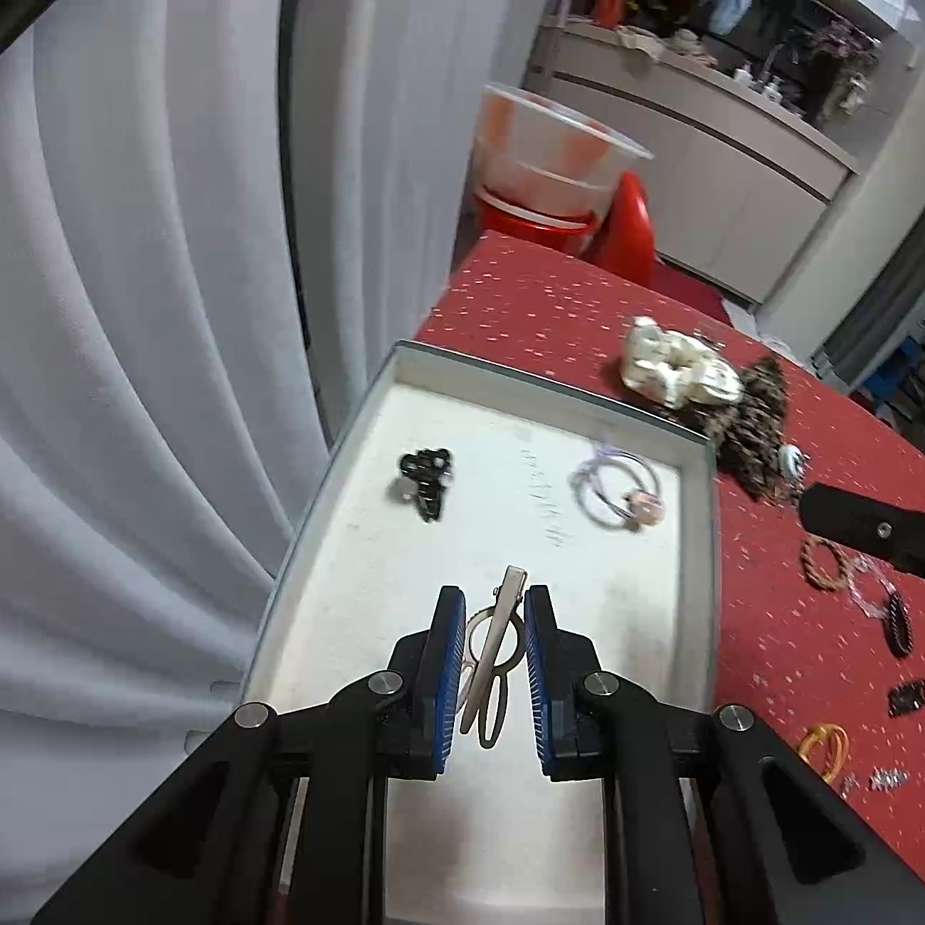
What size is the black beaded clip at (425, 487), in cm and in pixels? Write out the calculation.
Actual span ≈ 3.9 cm
Opposite edges: (424, 449), (427, 521)
Apparent span = √((427 - 424)² + (521 - 449)²) = 72 px
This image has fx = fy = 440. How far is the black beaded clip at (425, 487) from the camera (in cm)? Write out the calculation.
Depth = focal length × actual span / apparent span = 440 × 3.9 / 72 = 23.8 cm
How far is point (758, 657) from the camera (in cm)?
23.1
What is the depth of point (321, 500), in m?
0.20
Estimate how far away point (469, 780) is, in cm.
17.2
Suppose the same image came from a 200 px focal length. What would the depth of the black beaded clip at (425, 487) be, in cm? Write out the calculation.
Depth = focal length × actual span / apparent span = 200 × 3.9 / 72 = 10.8 cm
